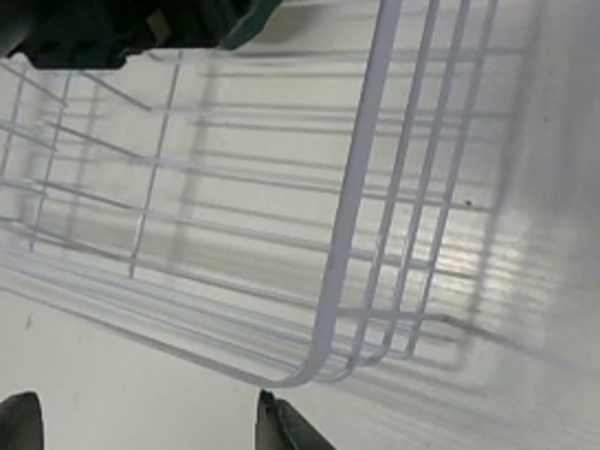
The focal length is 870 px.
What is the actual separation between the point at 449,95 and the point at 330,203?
0.258 feet

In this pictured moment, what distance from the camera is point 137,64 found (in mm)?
572

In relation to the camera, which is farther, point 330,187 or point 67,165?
point 67,165

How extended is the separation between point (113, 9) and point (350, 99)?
21.4cm

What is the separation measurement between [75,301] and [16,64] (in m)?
0.213

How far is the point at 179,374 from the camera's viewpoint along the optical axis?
0.501 metres

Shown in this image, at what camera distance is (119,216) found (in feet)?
1.834

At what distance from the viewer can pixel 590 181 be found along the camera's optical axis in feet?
1.231

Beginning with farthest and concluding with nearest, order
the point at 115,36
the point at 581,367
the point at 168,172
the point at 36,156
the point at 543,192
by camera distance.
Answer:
1. the point at 36,156
2. the point at 168,172
3. the point at 543,192
4. the point at 581,367
5. the point at 115,36

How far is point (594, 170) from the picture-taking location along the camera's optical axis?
0.376 meters

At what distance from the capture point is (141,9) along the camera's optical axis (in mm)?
268

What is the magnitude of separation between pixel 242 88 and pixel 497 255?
0.622 feet

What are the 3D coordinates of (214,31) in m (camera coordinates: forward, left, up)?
(0.263, 0.026, 0.057)

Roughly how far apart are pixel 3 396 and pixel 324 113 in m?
0.328

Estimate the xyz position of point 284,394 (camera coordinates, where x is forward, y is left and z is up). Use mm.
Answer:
(451, 8, -89)

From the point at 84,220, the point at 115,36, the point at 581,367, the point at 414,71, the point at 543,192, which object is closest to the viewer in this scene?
the point at 115,36

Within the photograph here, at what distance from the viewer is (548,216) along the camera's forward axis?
383 mm

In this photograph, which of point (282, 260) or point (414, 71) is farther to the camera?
point (282, 260)

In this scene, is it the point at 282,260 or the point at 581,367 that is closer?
the point at 581,367

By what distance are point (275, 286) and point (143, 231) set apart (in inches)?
4.63

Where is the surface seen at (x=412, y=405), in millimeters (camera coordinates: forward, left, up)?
(405, -51, -84)

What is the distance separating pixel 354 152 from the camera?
1.048ft

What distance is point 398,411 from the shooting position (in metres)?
0.408
